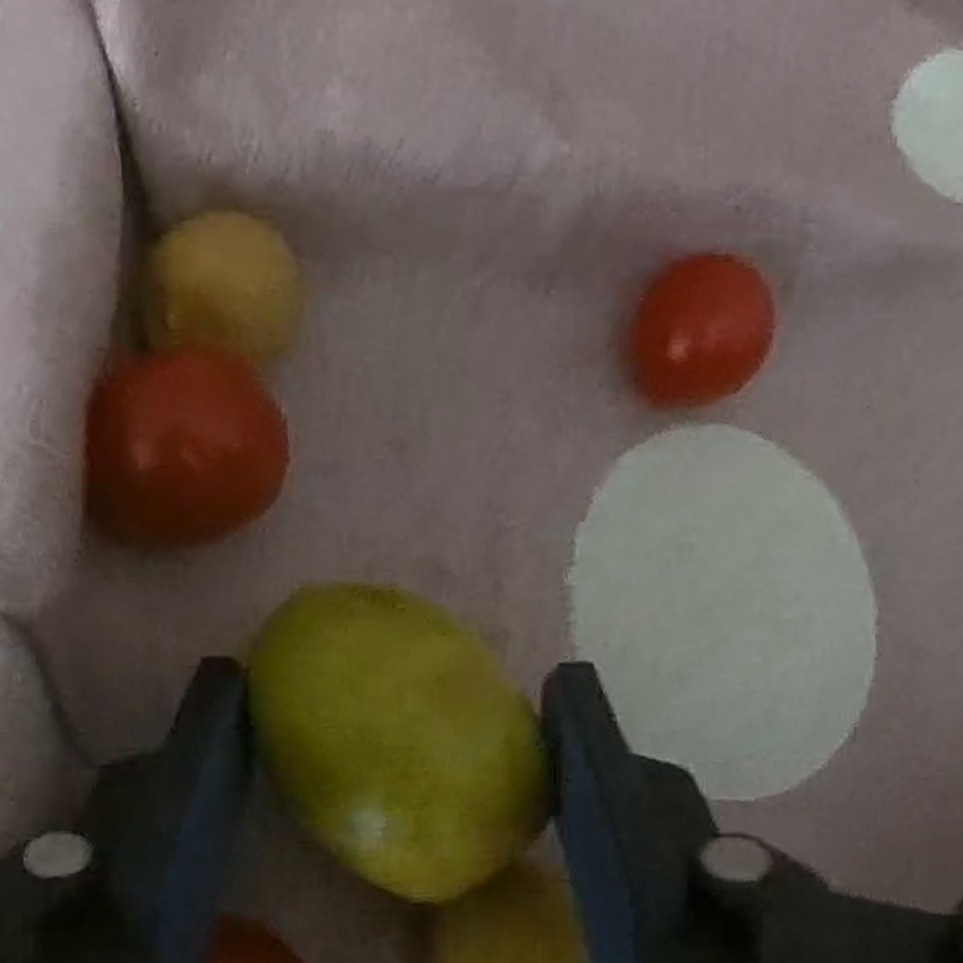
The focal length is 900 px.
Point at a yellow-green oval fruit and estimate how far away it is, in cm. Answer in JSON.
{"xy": [401, 743], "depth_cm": 10.1}
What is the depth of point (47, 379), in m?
0.10
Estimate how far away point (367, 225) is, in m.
0.15
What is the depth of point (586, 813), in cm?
9.3
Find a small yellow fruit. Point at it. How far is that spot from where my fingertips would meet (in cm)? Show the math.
Where the fingertips would meet: pixel (405, 697), depth ≈ 13.1 cm
Small yellow fruit: pixel (222, 279), depth ≈ 12.8 cm
Ahead = object depth − fingertip depth = 12.8 − 13.1 = -0.3 cm
Right of the fingertips ≈ -2.7 cm
Down from the fingertips ≈ -6.1 cm
Distance = √(ahead² + right² + down²) = √((-0.3)² + (-2.7)² + (-6.1)²) = 6.7 cm
